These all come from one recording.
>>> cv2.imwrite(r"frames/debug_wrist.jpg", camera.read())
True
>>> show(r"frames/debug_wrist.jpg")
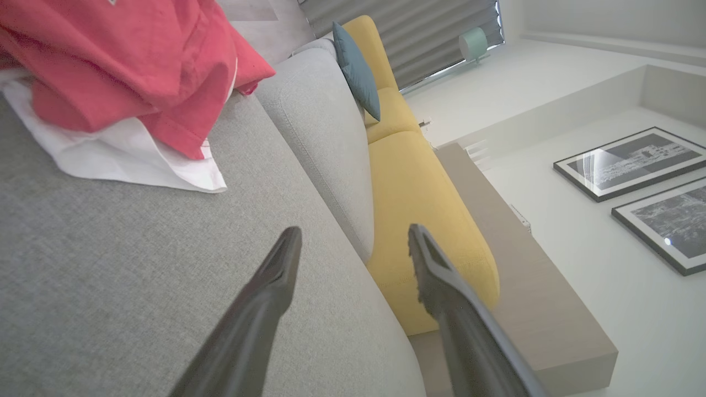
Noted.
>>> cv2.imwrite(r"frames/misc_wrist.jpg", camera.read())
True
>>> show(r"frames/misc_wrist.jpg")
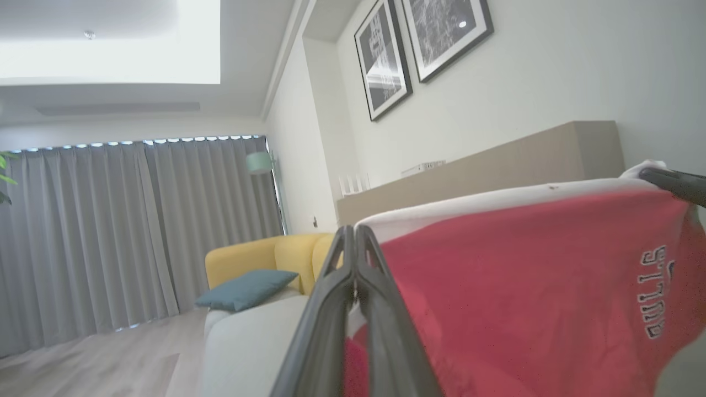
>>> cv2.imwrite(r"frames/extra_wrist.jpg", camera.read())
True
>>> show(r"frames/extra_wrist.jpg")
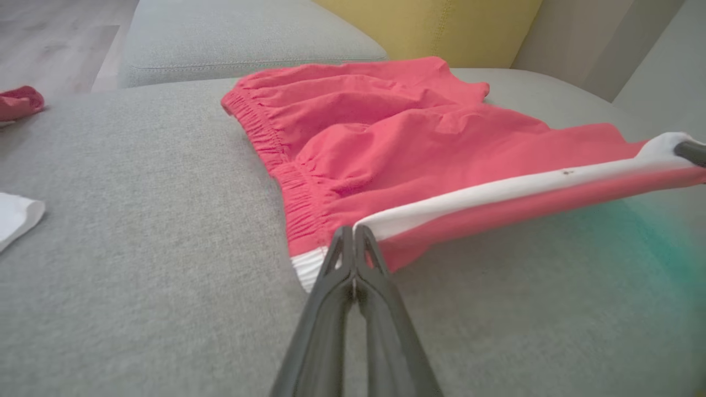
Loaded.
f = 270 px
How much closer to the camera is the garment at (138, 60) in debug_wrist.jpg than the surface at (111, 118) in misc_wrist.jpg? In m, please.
2.87 meters
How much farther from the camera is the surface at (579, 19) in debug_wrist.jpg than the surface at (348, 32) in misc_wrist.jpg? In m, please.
0.37 meters
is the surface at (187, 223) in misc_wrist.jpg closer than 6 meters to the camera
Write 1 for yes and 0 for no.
1
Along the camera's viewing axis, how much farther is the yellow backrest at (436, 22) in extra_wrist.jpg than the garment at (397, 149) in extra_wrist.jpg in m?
About 0.38 meters
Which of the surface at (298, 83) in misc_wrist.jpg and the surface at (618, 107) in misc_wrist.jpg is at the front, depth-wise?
The surface at (618, 107) in misc_wrist.jpg
